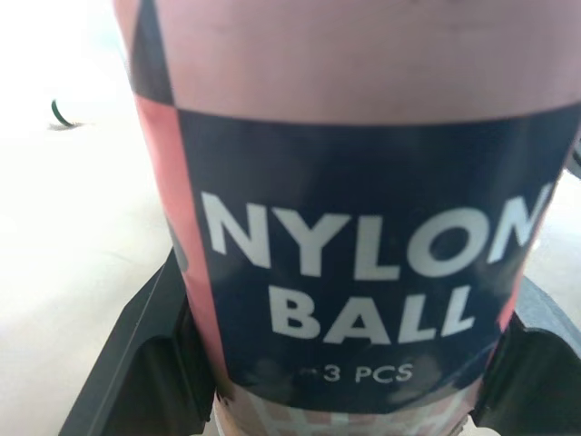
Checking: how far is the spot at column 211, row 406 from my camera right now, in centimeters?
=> approximately 6.8 cm
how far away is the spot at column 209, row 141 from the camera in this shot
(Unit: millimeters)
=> approximately 46 mm
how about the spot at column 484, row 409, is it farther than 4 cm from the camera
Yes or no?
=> yes
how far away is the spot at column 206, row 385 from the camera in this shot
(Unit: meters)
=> approximately 0.065 m
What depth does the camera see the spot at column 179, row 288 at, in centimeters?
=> approximately 6.4 cm
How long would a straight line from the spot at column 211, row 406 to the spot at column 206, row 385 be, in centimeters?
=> approximately 0.6 cm
